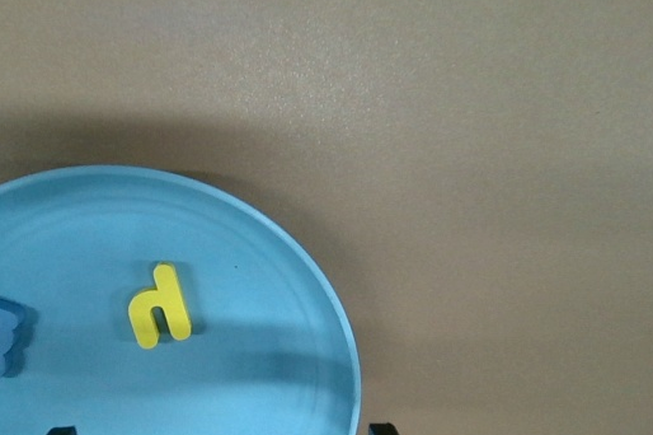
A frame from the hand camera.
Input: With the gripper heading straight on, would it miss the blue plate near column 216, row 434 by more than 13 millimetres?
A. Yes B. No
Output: A. Yes
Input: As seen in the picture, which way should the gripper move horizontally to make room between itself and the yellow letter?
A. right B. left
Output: A. right
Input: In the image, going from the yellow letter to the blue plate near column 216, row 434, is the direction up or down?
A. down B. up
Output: A. down
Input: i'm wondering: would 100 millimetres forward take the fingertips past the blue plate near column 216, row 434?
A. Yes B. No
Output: A. Yes
